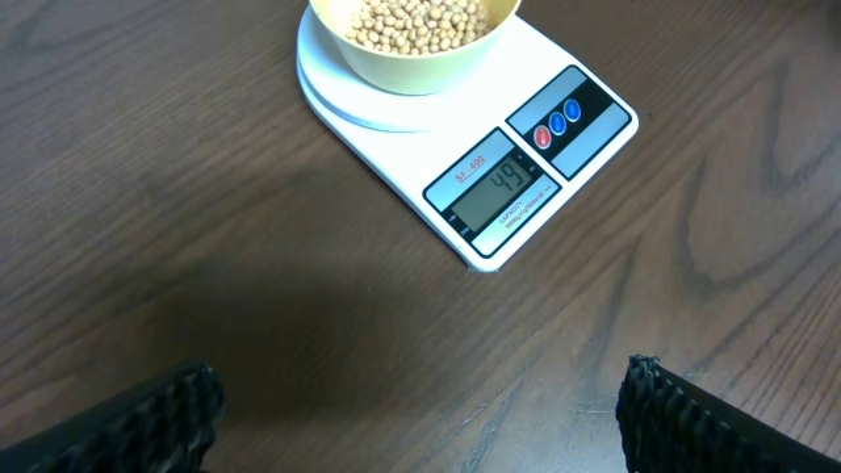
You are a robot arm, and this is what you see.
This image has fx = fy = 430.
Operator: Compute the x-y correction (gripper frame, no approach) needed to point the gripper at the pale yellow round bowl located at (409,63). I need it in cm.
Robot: The in-plane displacement from the gripper axis to the pale yellow round bowl located at (409,63) amounts to 0.7 cm to the left and 5.7 cm up.
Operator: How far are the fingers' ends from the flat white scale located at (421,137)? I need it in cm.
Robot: The gap between the jaw tips and the flat white scale located at (421,137) is about 18.9 cm.
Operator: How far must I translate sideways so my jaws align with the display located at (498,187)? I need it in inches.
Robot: The side offset from the fingertips to the display located at (498,187) works out to 1.8 in to the right.
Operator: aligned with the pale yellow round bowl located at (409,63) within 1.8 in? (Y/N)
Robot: N.
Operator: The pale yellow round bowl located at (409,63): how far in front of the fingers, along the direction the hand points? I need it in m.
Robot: To be level with the pale yellow round bowl located at (409,63), the gripper must still advance 0.157 m.
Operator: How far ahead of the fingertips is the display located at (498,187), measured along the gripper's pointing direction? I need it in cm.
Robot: The remaining forward travel before the fingers are even with the display located at (498,187) is 16.9 cm.
